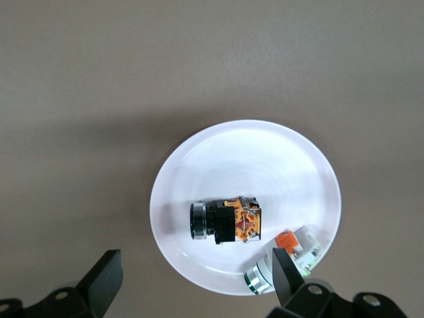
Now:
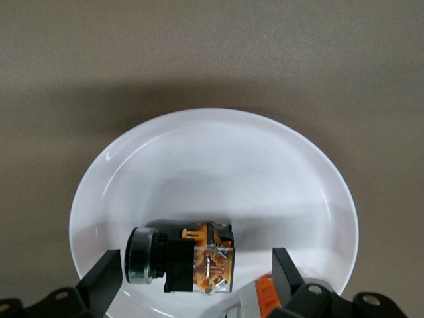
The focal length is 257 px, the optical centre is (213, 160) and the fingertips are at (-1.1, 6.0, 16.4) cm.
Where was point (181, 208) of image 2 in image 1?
[221, 188]
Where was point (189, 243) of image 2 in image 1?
[230, 208]
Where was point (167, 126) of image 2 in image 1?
[209, 134]
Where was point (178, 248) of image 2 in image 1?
[223, 211]
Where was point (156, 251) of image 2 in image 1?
[209, 216]
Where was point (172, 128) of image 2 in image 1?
[212, 135]
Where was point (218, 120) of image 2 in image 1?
[242, 128]
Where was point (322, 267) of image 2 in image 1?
[320, 222]
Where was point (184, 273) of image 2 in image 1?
[229, 228]
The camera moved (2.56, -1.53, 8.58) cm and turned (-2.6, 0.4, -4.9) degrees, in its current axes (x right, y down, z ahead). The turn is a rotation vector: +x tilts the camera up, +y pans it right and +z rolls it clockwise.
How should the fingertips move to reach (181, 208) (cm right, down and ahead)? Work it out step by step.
Same point in image 1: (221, 188)
Lens distortion: small
Without the rotation = (221, 188) rotated by (2.6, -0.4, 4.9) degrees = (217, 177)
Disparity in x = 217 - 181 = 36 px
Pixels from centre = 217 - 213 = 4 px
Depth = (focal length * move right - pixels from centre * move ahead) / disparity = (257 * 2.56 - 4 * 8.58) / 36 = (657.92 - 34.32) / 36 = 623.6 / 36 = 17.3 cm
Right of the camera = (x - centre x) * depth / focal length = (181 - 213) * 17.3 / 257 = -2.2 cm
Down from the camera = (y - centre y) * depth / focal length = (208 - 160) * 17.3 / 257 = 3.2 cm
Offset = (right, down, depth) - fingertips = (-2.2, 3.2, 17.3) - (-1.1, 6.0, 16.4) = (-1.1, -2.8, 0.9) cm
Would the fingertips close on that exact spot? no
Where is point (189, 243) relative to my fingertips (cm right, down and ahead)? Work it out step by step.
Same point in image 1: (230, 208)
Lens distortion: small
Without the rotation = (230, 208) rotated by (2.6, -0.4, 4.9) degrees = (224, 197)
Disparity in y = 197 - 243 = -46 px
Pixels from centre = 197 - 160 = 37 px
Depth = (focal length * move down - pixels from centre * move ahead) / disparity = (257 * (-1.53) - 37 * 8.58) / (-46) = (-393.21 - 317.46) / (-46) = -710.67 / (-46) = 15.4 cm
Right of the camera = (x - centre x) * depth / focal length = (189 - 213) * 15.4 / 257 = -1.4 cm
Down from the camera = (y - centre y) * depth / focal length = (243 - 160) * 15.4 / 257 = 5.0 cm
Offset = (right, down, depth) - fingertips = (-1.4, 5.0, 15.4) - (-1.1, 6.0, 16.4) = (-0.3, -1.0, -1.0) cm
Would the fingertips close on that exact spot? maybe
